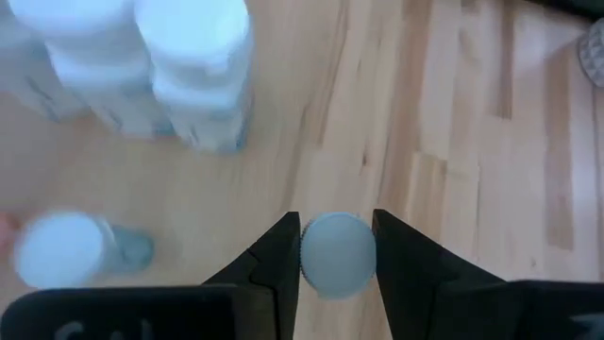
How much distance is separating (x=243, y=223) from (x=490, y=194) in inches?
13.01

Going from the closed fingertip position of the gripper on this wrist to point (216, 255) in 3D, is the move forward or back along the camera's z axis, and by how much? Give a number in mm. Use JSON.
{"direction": "forward", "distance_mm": 56}

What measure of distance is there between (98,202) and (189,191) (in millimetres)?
47

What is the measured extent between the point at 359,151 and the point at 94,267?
0.30 metres

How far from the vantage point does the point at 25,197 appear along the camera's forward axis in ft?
0.52

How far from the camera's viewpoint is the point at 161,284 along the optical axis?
0.518 feet

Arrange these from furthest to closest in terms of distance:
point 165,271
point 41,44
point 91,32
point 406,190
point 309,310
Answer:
point 406,190 > point 309,310 > point 165,271 > point 41,44 > point 91,32

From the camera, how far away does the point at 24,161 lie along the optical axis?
16.1 cm

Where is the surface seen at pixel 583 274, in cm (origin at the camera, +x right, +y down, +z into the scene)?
(33.7, 12.2, 36.6)

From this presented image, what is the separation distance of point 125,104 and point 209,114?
1.72 inches

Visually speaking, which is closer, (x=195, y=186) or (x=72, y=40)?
(x=72, y=40)

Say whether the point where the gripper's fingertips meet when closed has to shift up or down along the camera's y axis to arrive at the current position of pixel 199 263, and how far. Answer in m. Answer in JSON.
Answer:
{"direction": "down", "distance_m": 0.029}

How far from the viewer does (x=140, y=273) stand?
0.517 feet

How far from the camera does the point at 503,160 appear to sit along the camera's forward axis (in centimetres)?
38.9

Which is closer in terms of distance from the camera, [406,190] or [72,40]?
[72,40]

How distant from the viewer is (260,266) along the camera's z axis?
0.07 meters

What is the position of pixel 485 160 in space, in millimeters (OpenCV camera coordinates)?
(229, -17, 384)

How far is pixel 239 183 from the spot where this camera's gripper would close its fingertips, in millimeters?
85

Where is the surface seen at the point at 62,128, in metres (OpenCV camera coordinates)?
(-0.136, -0.025, 0.169)

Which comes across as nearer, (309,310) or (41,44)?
(41,44)

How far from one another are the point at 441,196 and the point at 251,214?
0.27 metres

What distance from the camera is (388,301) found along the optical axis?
89 millimetres

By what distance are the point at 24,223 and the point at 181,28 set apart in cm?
13.4

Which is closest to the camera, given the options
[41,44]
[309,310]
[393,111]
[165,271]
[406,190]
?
[41,44]

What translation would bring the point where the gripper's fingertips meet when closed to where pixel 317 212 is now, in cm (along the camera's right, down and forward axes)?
(0.4, 2.3, 22.4)

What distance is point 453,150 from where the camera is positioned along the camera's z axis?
38.1 cm

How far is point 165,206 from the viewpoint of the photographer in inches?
6.61
